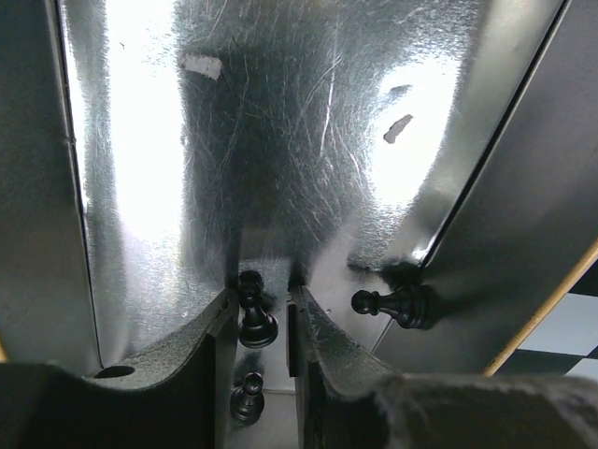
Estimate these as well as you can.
I'd like the distance from the camera to pixel (284, 137). Answer: ~11.0cm
So how far away from us is pixel (130, 234) in this picture? Answer: ~12.7cm
What's the camera depth reading for pixel (61, 200)? Answer: ~10.9cm
